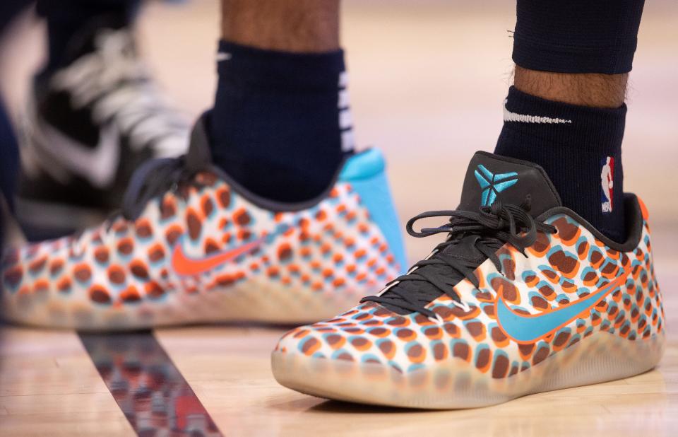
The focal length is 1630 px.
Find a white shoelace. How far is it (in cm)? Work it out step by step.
Location: (123, 95)
Endpoints: (81, 56), (184, 151)
Span in pixels = √((184 - 81)² + (151 - 56)²) = 140 px
Real span ≈ 13.7 cm
Distance = focal length · real span / span in pixels = 1630 · 13.7 / 140 = 159.5 cm
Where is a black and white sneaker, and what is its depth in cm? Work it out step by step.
Location: (91, 133)
Endpoints: (38, 237), (131, 34)
Span in pixels = √((131 - 38)² + (237 - 34)²) = 223 px
Real span ≈ 22.0 cm
Distance = focal length · real span / span in pixels = 1630 · 22.0 / 223 = 160.8 cm
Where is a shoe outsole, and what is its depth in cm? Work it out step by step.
Location: (466, 377)
Endpoints: (280, 382), (658, 360)
Span in pixels = √((658 - 280)² + (382 - 360)²) = 379 px
Real span ≈ 24.1 cm
Distance = focal length · real span / span in pixels = 1630 · 24.1 / 379 = 103.6 cm
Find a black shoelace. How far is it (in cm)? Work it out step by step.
Location: (459, 254)
Endpoints: (361, 302), (530, 203)
Span in pixels = √((530 - 361)² + (302 - 203)²) = 196 px
Real span ≈ 12.8 cm
Distance = focal length · real span / span in pixels = 1630 · 12.8 / 196 = 106.4 cm
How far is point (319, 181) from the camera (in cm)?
126.8
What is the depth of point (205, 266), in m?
1.26
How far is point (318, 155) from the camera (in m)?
1.27
